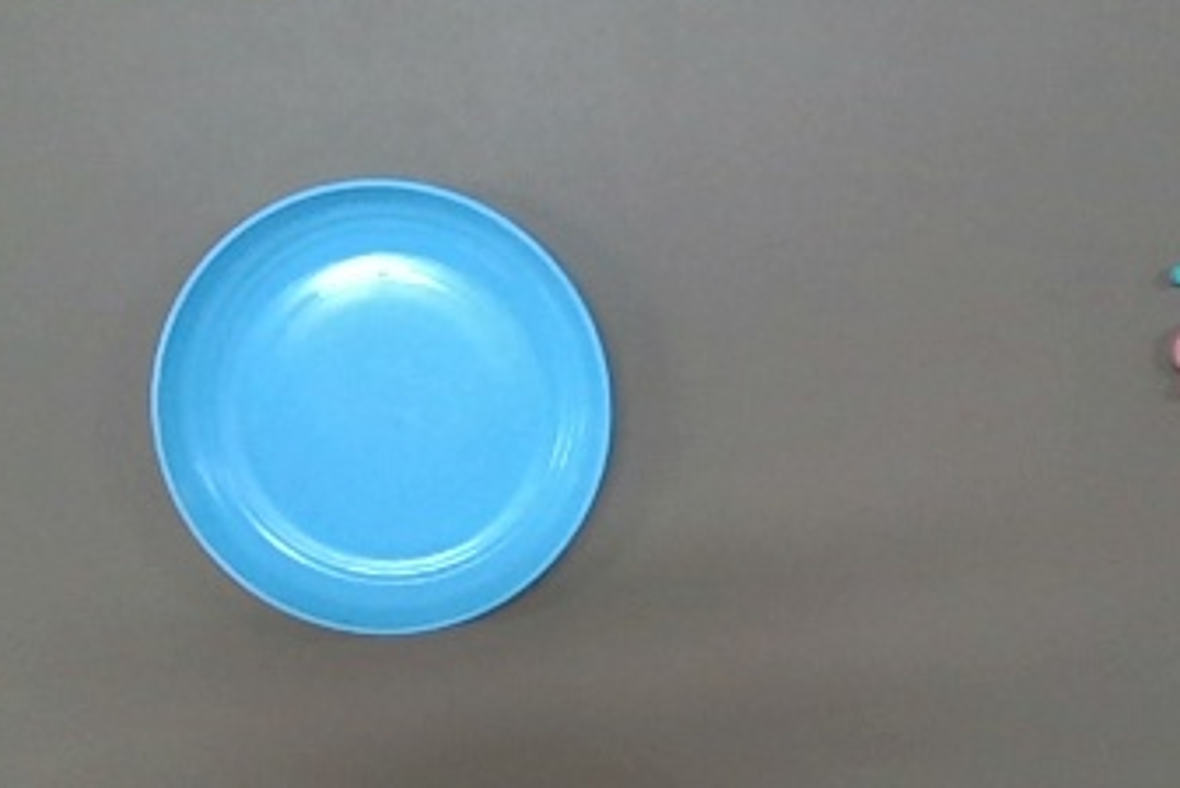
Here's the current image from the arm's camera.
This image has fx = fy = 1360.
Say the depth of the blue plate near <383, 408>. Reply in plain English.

The z-distance from the camera to the blue plate near <383, 408> is 0.601m.

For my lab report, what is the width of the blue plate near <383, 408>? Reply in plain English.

The width across the blue plate near <383, 408> works out to 0.197m.

